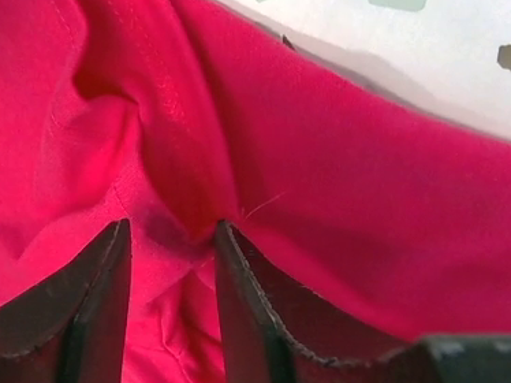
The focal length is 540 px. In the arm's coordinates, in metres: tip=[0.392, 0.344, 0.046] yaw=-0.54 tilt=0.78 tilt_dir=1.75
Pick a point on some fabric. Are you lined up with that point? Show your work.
Fabric: pixel (51, 26)
Where the gripper would land if it went straight down: (201, 214)
Error right in the picture ~ -0.059 m
Error up in the picture ~ 0.053 m
Picture right, in the arm's axes = (cos(yaw), sin(yaw)) = (cos(-0.54), sin(-0.54)) = (0.858, -0.514)
Picture up, in the arm's axes = (-sin(yaw), cos(yaw)) = (0.514, 0.858)
Move = error right * picture right + error up * picture up = -0.059 * (0.858, -0.514) + 0.053 * (0.514, 0.858) = (-0.023, 0.076) m
New position = tip + move = (0.392, 0.344) + (-0.023, 0.076) = (0.369, 0.420) m
Distance to move = sqrt((-0.023)**2 + 0.076**2) = 0.079 m
Lined up (within 0.02 m)? 0.079 >= 0.02, so no
